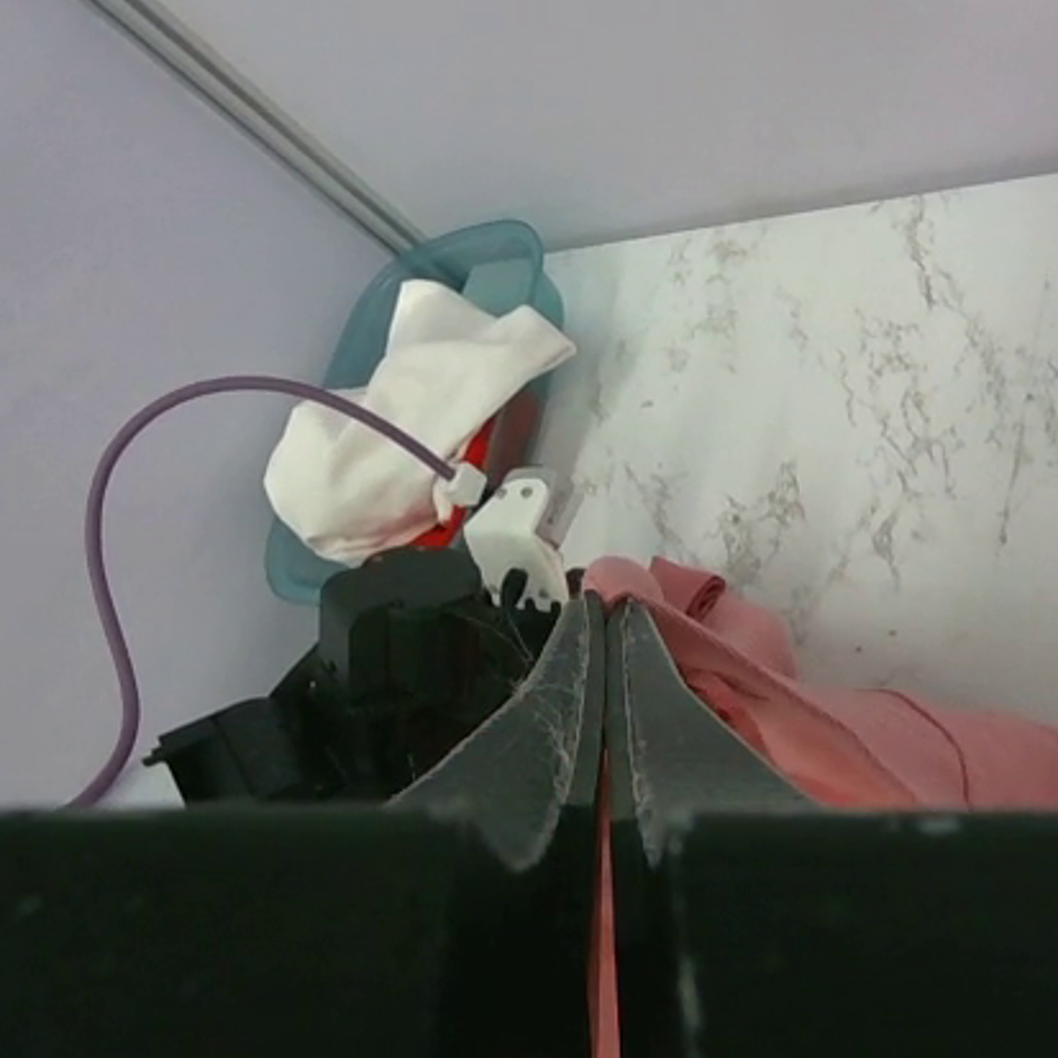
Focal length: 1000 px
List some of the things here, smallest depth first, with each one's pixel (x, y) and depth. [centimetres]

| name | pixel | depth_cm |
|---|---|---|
| white cloth | [339, 485] | 78.0 |
| teal plastic basket | [511, 252] | 87.4 |

